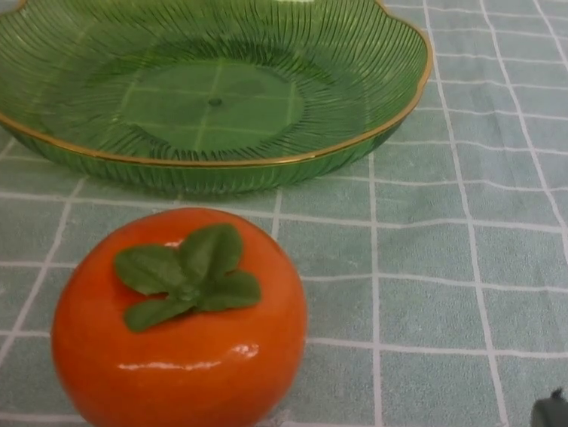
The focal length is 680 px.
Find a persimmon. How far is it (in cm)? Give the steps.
Location: (177, 339)
Edge pixels: (89, 422), (272, 239)
Apparent span = √((272 - 89)² + (422 - 239)²) = 259 px
Actual span ≈ 8.4 cm
Depth = focal length × actual span / apparent span = 680 × 8.4 / 259 = 22.1 cm
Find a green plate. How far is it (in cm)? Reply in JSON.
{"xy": [200, 99], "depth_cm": 40.0}
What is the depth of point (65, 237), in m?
0.31
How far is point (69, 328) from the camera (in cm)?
21.0
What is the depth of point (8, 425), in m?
0.24
